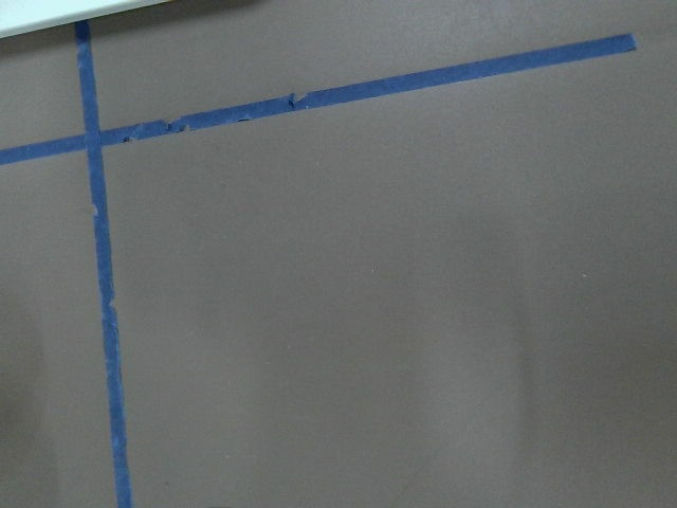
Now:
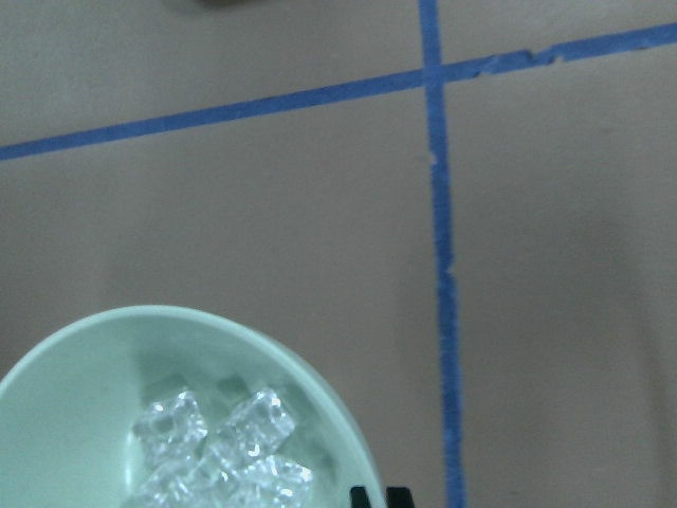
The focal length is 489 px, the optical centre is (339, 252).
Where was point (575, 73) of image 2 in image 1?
[199, 139]
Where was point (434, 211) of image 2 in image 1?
[97, 254]
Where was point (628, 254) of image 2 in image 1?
[241, 282]
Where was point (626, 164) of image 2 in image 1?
[237, 211]
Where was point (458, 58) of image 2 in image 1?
[112, 126]
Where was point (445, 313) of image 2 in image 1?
[109, 340]
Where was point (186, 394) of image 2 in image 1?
out of view
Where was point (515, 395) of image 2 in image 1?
[164, 402]
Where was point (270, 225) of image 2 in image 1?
out of view
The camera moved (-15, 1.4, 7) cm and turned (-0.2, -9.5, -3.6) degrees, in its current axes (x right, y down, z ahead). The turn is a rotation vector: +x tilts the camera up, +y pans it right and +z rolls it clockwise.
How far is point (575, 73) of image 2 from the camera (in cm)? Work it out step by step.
In image 1: (199, 139)
Lens distortion: small
With the camera's turn undone = (199, 139) rotated by (0.2, 9.5, 3.6) degrees = (290, 135)
Parallax in x = 290 − 575 = -285 px
Pixels from centre = 290 − 339 = -49 px
Depth = (focal length × move right − pixels from centre × move ahead) ÷ parallax = (489 × (-15) − (-49) × 7) ÷ (-285) = (-7335 − (-343)) ÷ (-285) = -6992 ÷ (-285) = 24.5 cm
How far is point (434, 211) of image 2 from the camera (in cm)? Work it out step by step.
In image 1: (97, 254)
Lens distortion: small
With the camera's turn undone = (97, 254) rotated by (0.2, 9.5, 3.6) degrees = (191, 240)
Parallax in x = 191 − 434 = -243 px
Pixels from centre = 191 − 339 = -148 px
Depth = (focal length × move right − pixels from centre × move ahead) ÷ parallax = (489 × (-15) − (-148) × 7) ÷ (-243) = (-7335 − (-1036)) ÷ (-243) = -6299 ÷ (-243) = 25.9 cm
